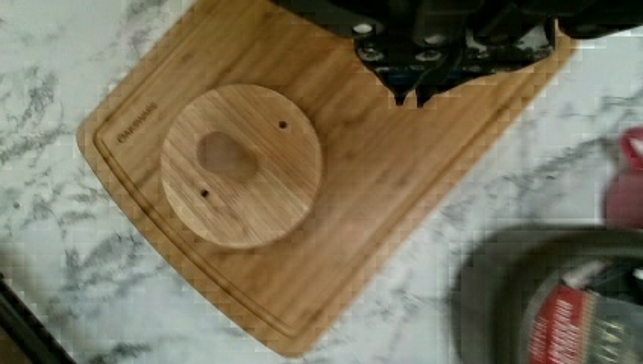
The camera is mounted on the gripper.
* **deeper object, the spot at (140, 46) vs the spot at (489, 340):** spot at (140, 46)
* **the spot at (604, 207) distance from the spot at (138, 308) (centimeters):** 44.1
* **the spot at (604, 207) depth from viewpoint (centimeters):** 42.6
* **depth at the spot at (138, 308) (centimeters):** 44.4
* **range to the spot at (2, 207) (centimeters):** 46.7
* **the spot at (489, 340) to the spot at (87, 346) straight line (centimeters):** 36.6
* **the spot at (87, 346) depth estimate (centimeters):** 44.4
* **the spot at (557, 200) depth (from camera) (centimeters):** 43.2
